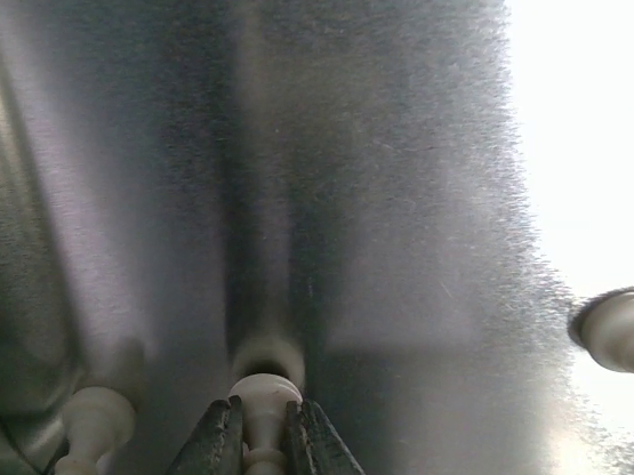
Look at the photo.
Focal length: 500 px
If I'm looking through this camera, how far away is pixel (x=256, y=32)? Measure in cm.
Around 7 centimeters.

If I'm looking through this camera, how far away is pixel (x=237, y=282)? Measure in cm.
Around 8 centimeters.

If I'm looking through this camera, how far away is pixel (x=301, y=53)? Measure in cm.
Around 7 centimeters.

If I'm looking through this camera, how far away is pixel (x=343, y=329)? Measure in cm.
Around 9 centimeters.

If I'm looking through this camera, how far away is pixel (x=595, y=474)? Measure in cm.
Around 11 centimeters.

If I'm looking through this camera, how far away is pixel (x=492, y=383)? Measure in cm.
Around 9 centimeters.

